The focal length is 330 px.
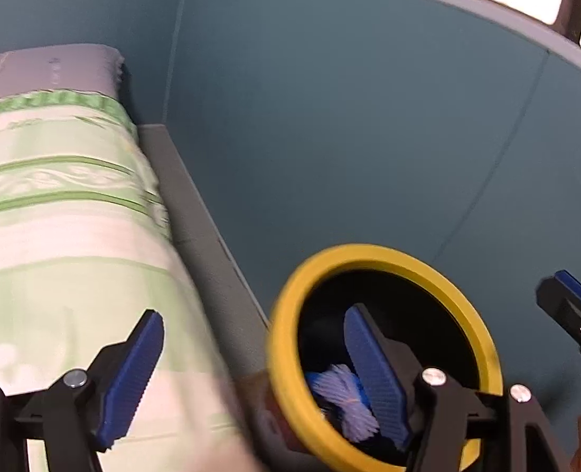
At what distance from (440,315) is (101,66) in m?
1.133

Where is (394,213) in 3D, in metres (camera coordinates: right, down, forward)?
(0.165, -0.035, 0.493)

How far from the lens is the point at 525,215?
12.45 inches

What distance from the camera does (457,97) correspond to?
363mm

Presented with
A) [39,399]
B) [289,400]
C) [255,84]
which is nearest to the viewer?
[39,399]

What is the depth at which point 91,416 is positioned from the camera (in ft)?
0.187

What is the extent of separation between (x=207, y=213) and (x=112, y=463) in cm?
105.6

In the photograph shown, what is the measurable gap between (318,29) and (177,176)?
36.21 inches

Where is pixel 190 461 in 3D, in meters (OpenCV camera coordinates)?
(-0.065, 0.160, 0.180)

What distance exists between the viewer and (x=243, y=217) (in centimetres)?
93.8

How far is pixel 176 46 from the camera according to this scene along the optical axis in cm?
127.5

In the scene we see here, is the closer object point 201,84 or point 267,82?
point 267,82

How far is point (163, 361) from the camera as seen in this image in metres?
0.233

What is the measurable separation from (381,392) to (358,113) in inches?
20.01

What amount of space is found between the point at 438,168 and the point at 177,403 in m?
0.416

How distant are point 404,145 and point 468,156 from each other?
10.8 cm

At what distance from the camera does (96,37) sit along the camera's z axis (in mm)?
1061

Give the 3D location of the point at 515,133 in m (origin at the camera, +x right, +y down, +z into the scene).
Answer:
(0.275, -0.118, 0.307)

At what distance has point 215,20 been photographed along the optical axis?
910mm

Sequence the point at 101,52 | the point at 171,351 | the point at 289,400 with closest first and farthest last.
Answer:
the point at 289,400 < the point at 171,351 < the point at 101,52

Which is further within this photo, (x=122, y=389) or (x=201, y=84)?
(x=201, y=84)

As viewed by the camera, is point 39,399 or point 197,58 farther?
point 197,58

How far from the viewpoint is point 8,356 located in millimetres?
174
